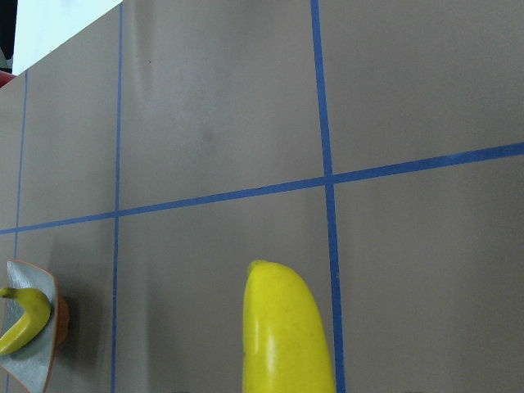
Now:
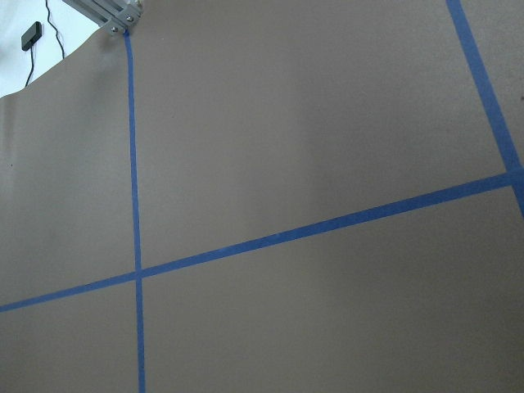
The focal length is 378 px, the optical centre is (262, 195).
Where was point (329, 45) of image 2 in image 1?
out of view
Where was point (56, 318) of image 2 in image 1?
[220, 219]
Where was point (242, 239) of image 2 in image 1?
[487, 144]
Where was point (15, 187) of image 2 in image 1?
[157, 85]
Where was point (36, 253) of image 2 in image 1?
[190, 154]
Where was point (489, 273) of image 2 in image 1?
out of view
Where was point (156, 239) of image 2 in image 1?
[355, 142]
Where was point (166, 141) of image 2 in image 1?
[368, 28]
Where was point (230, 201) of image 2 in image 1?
[469, 99]
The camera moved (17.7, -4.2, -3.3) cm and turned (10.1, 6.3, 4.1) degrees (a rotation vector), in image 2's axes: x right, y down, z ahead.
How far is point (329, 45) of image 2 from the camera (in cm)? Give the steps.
Match in image 1: out of view, so can't triangulate
Depth ≈ 37.9 cm
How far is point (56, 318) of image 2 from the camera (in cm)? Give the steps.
Match in image 1: (220, 219)
Lens distortion: small
Corrected for the turn = (220, 219) rotated by (-10.1, -6.3, -4.1) degrees = (180, 293)
Shift in x = 180 - 56 = 124 px
Pixels from centre = 180 - 262 = -82 px
Depth = (focal length × move right - pixels from centre × move ahead) / shift = (378 × 17.7 - (-82) × (-3.3)) / 124 = (6690.6 - 270.6) / 124 = 6420 / 124 = 51.8 cm
